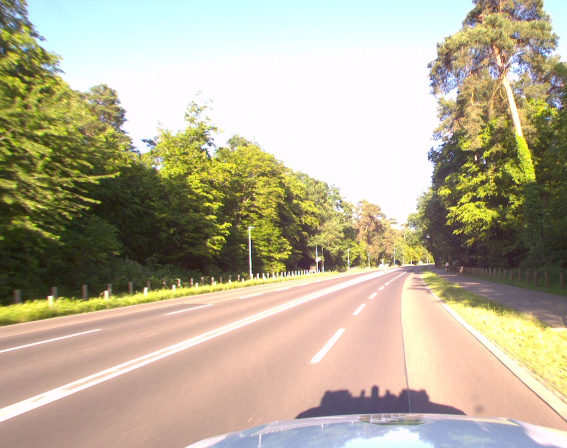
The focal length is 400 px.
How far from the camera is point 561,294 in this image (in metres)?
13.5

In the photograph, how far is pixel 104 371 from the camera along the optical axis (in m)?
6.35

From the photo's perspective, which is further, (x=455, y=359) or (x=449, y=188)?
(x=449, y=188)

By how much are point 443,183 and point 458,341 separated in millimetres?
35957

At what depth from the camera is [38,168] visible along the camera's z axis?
57.5 feet

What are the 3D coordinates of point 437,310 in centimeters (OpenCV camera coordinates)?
(488, 269, 1166)

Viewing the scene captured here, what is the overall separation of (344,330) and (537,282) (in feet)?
47.9

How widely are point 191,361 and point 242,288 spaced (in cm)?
1949

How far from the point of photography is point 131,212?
33246 millimetres

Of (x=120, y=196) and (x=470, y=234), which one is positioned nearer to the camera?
(x=120, y=196)

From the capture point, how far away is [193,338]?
348 inches

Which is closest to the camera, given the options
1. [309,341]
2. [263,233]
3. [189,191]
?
[309,341]

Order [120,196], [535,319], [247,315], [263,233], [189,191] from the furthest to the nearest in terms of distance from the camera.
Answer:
[263,233]
[189,191]
[120,196]
[247,315]
[535,319]

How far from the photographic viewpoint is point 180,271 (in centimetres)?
3558

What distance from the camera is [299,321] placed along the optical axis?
10.7m

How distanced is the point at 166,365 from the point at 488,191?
32829mm

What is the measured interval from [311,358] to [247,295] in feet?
46.9

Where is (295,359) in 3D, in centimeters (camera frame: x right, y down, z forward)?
(21, 212, 630)

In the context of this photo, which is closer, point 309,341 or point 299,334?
point 309,341

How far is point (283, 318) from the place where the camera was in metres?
11.3

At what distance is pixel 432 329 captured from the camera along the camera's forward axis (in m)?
8.30

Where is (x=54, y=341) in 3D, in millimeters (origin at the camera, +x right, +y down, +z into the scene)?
(-4414, 2396, 9241)

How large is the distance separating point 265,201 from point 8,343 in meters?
42.2
